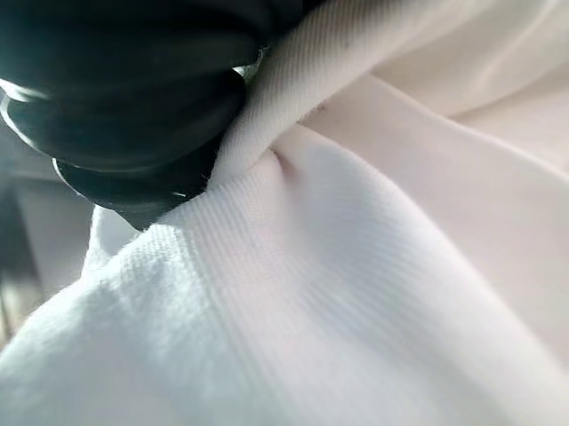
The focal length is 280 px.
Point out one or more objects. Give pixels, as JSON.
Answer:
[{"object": "fabric", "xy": [356, 265]}]

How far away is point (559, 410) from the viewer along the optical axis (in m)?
0.06

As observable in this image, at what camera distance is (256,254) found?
60 mm

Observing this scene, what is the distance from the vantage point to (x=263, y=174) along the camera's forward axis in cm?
6.5

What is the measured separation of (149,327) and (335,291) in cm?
3.9

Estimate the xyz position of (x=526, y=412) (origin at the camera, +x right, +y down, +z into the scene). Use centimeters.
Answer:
(5.3, 3.9, 5.7)

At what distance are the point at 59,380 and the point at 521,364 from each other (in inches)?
3.69

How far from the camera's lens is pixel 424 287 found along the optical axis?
0.06m

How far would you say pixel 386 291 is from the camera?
6.1 centimetres

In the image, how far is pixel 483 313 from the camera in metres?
0.06

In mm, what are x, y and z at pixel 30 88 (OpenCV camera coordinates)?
(-39, -23, 45)

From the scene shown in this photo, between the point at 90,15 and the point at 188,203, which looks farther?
the point at 188,203

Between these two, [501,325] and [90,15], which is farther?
[501,325]

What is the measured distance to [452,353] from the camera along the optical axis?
5.7 centimetres

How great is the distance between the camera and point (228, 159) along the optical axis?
0.206 ft

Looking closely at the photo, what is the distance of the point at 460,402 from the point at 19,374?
0.08 m
